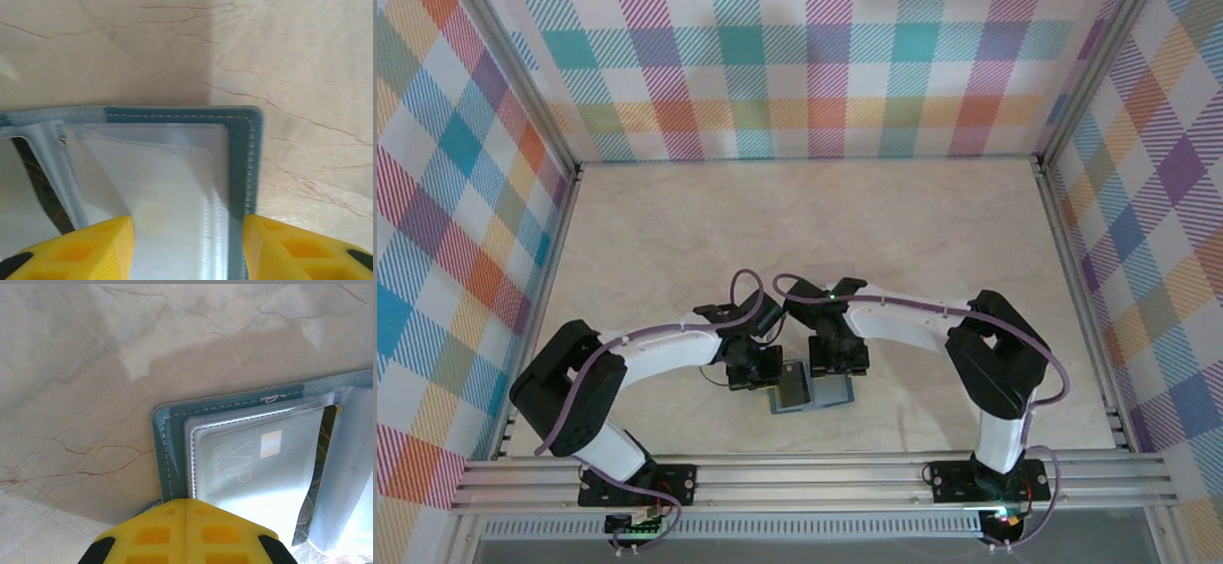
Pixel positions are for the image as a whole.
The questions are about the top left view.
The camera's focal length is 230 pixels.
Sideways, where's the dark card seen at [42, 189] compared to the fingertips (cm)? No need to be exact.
7 centimeters to the left

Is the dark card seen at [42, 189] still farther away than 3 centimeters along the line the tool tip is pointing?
No

